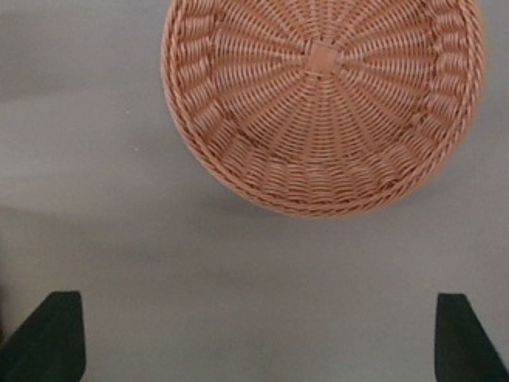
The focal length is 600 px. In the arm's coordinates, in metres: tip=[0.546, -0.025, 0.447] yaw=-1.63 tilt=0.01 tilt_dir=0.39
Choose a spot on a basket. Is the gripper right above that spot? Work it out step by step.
Basket: at (324, 56)
Spot straight below the gripper: (295, 92)
Error right in the picture ≈ 0.028 m
Error up in the picture ≈ 0.036 m
Picture right, in the arm's axes = (cos(yaw), sin(yaw)) = (cos(-1.63), sin(-1.63)) = (-0.059, -0.998)
Picture up, in the arm's axes = (-sin(yaw), cos(yaw)) = (0.998, -0.059)
Move = error right · picture right + error up · picture up = 0.028 · (-0.059, -0.998) + 0.036 · (0.998, -0.059) = (0.034, -0.030) m
Target = tip + move = (0.546, -0.025) + (0.034, -0.030) = (0.580, -0.055) m
Length of the move = √(0.034² + (-0.030)²) = 0.045 m
Lined up (within 0.02 m)? 0.045 ≥ 0.02, so no
